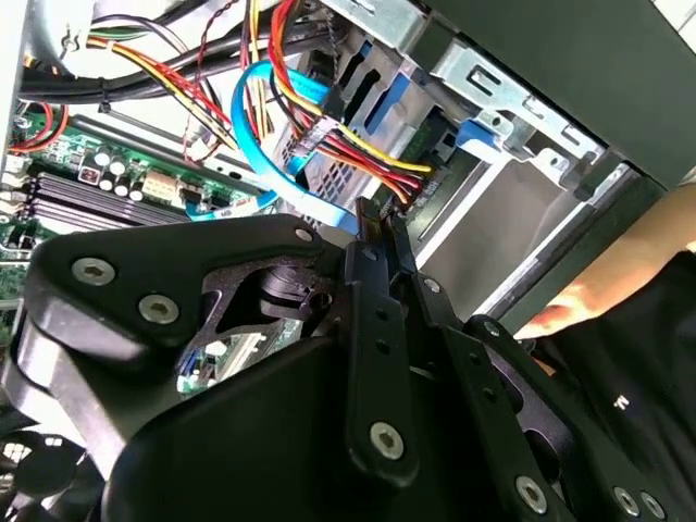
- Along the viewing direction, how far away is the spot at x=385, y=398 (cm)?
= 7
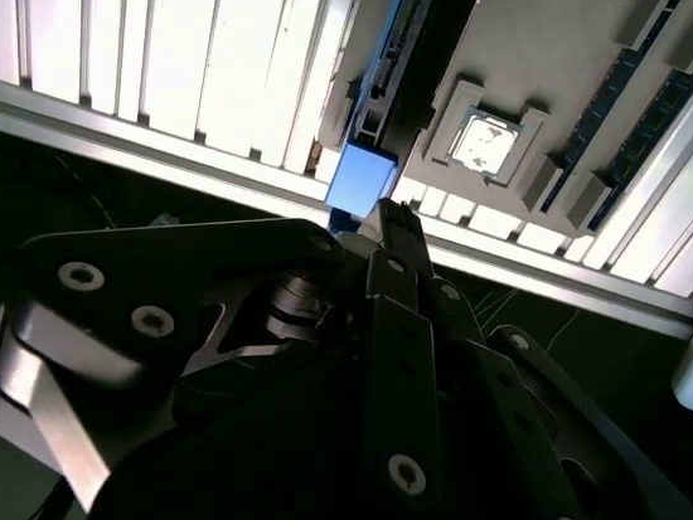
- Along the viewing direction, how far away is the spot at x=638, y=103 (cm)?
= 31
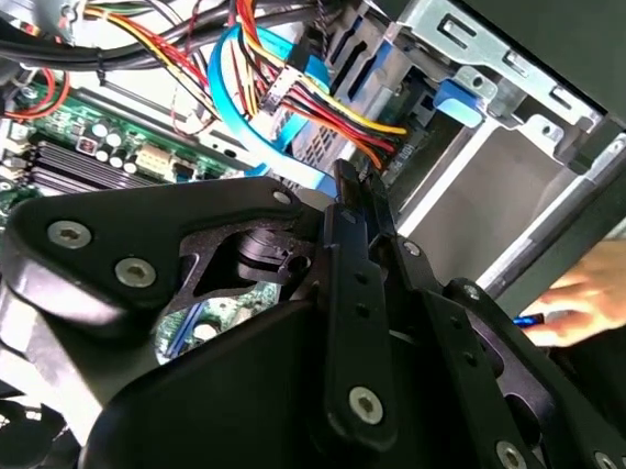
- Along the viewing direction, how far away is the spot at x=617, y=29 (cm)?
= 12
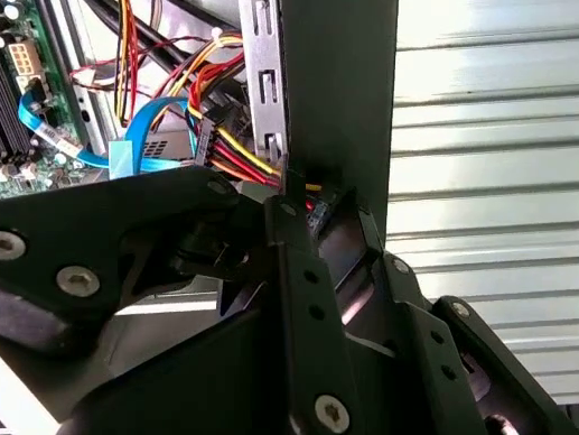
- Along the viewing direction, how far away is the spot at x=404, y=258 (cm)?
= 41
